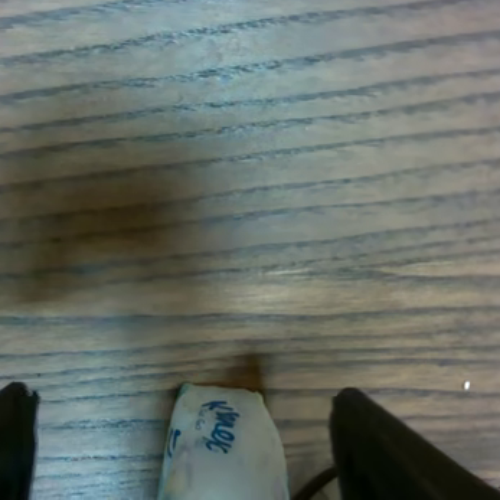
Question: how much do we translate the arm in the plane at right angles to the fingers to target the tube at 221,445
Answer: 0.01 m right / 0.01 m down

